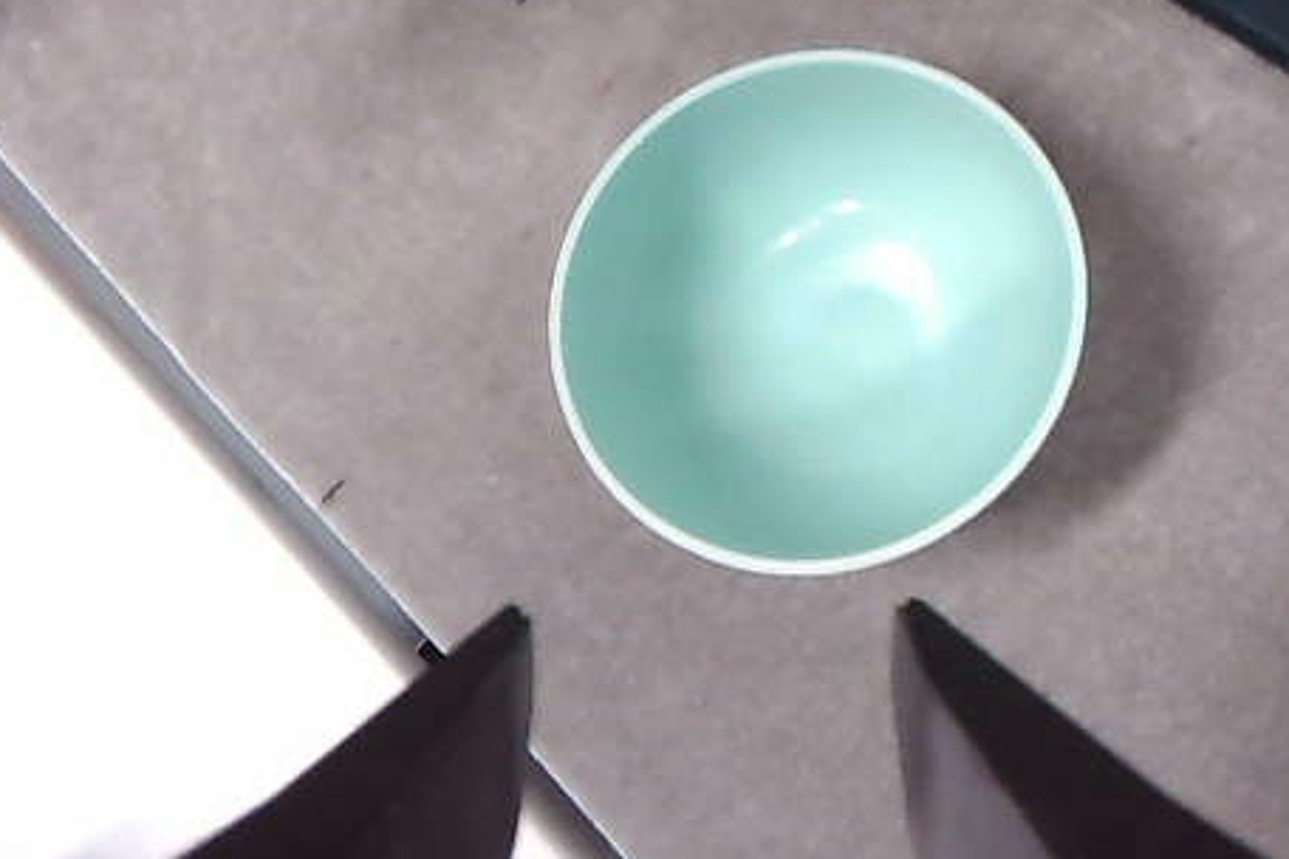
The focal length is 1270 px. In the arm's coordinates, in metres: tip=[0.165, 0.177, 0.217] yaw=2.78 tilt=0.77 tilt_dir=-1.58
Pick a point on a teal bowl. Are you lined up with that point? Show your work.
Teal bowl: pixel (818, 286)
Going straight down, the gripper lands at: (969, 735)
Gap right in the image ≈ -0.030 m
Gap up in the image ≈ 0.111 m
Image right, in the arm's axes = (cos(yaw), sin(yaw)) = (cos(2.78), sin(2.78)) = (-0.935, 0.354)
Image up, in the arm's axes = (-sin(yaw), cos(yaw)) = (-0.354, -0.935)
Move = gap right × image right + gap up × image up = -0.030 × (-0.935, 0.354) + 0.111 × (-0.354, -0.935) = (-0.011, -0.114) m
New position = tip + move = (0.165, 0.177) + (-0.011, -0.114) = (0.154, 0.063) m
Distance to move = √((-0.011)² + (-0.114)²) = 0.115 m
Lined up (within 0.02 m)? 0.115 ≥ 0.02, so no
